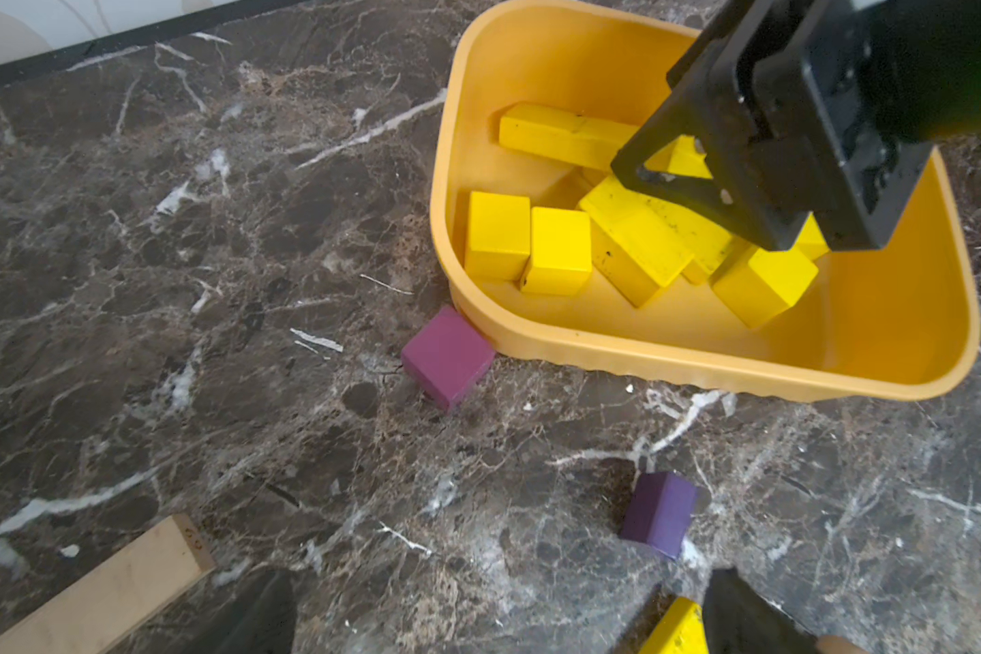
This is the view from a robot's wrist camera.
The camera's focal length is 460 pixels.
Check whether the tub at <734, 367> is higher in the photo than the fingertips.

Yes.

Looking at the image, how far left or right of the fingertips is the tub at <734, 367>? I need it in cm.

I'd say 8.9cm to the right.

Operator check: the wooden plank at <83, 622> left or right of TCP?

Going by the photo, left.

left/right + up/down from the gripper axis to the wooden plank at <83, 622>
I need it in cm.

Shift 14.8cm to the left and 7.2cm down.

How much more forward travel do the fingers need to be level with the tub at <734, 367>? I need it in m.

About 0.087m, forward only.

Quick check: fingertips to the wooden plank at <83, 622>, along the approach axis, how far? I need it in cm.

Something like 3.9cm.

